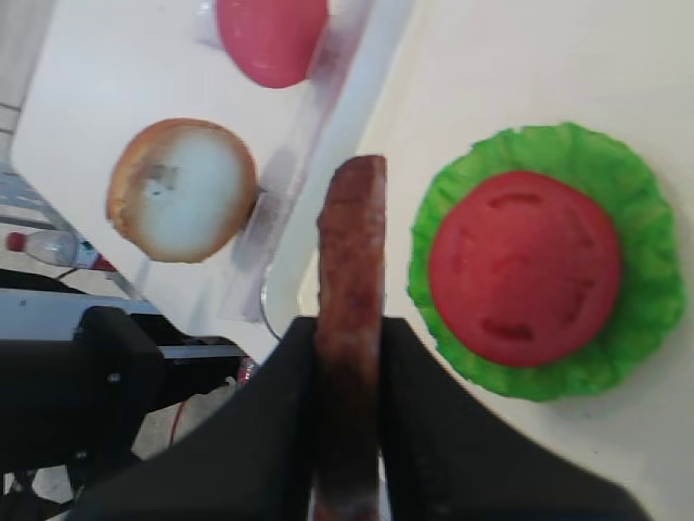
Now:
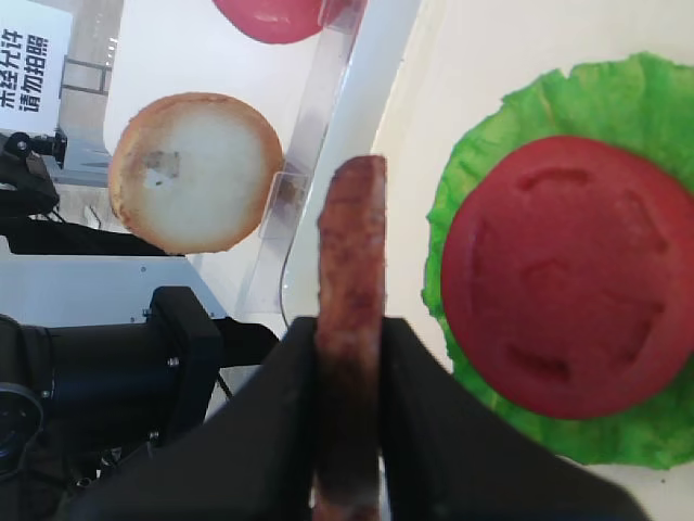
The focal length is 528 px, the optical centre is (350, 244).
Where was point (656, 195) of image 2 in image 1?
[585, 211]
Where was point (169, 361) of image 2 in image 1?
[109, 377]
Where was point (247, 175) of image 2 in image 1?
[228, 195]
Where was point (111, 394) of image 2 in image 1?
[46, 411]
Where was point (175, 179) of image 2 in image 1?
[170, 191]
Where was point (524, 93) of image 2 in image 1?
[488, 142]
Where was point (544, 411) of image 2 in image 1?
[510, 363]
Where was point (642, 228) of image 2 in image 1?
[577, 232]
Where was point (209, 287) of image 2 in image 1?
[155, 304]
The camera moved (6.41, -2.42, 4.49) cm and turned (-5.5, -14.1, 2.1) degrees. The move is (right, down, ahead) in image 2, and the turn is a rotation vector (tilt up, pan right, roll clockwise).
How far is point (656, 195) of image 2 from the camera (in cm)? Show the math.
In image 1: (585, 211)
Lens distortion: small
Without the rotation = (585, 211) rotated by (5.5, 14.1, -2.1) degrees = (766, 137)
Disparity in x = 766 - 656 = 110 px
Pixels from centre = 766 - 350 = 416 px
Depth = (focal length × move right - pixels from centre × move ahead) / disparity = (528 × 6.41 - 416 × 4.49) / 110 = (3384.48 - 1867.84) / 110 = 1516.64 / 110 = 13.8 cm
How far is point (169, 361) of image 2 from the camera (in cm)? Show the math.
In image 1: (109, 377)
Lens distortion: small
Without the rotation = (109, 377) rotated by (5.5, 14.1, -2.1) degrees = (259, 322)
Disparity in x = 259 - 169 = 90 px
Pixels from centre = 259 - 350 = -91 px
Depth = (focal length × move right - pixels from centre × move ahead) / disparity = (528 × 6.41 - (-91) × 4.49) / 90 = (3384.48 - (-408.59)) / 90 = 3793.07 / 90 = 42.1 cm
